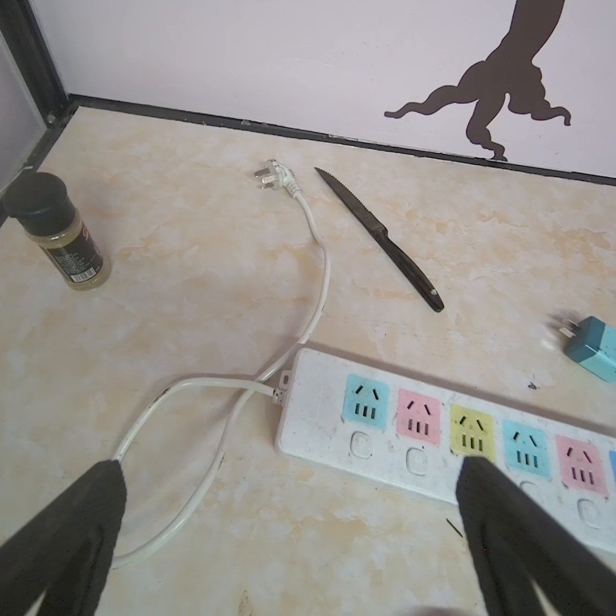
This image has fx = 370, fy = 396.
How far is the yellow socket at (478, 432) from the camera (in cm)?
29.4
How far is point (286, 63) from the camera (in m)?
0.460
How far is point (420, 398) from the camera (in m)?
0.293
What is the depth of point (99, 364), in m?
0.308
